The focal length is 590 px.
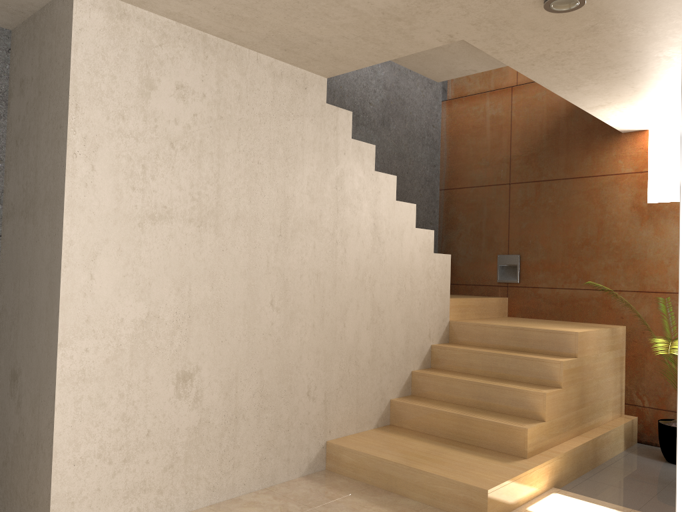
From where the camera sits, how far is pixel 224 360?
321 cm

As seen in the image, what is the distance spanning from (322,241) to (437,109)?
297 centimetres

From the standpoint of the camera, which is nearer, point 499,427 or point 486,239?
point 499,427

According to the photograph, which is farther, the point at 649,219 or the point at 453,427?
the point at 649,219

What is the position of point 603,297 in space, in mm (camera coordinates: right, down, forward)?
(2207, 345, 4974)

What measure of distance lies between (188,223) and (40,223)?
68 centimetres

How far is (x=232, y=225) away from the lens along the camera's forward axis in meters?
3.24

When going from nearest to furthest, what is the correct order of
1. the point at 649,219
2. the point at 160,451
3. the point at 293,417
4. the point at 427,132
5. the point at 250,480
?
1. the point at 160,451
2. the point at 250,480
3. the point at 293,417
4. the point at 649,219
5. the point at 427,132

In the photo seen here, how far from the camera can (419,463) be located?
3.39 metres

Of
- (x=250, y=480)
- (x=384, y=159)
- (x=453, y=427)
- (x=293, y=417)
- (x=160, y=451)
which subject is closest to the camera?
(x=160, y=451)

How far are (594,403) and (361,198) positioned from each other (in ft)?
7.49

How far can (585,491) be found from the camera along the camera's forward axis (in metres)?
3.61

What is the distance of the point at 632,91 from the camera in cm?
386

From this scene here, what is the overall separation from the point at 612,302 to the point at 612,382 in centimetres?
69

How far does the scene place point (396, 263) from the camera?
432 cm

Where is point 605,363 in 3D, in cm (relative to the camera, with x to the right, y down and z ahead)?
(202, 81, 450)

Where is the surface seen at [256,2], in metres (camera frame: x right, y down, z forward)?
(-0.39, -1.18, 2.75)

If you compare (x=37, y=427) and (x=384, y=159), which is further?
(x=384, y=159)

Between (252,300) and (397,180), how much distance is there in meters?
2.69

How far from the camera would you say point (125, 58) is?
9.16 ft

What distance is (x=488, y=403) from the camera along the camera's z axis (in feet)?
13.1

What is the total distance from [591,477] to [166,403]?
2777 millimetres

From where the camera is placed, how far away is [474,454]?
3.60 m
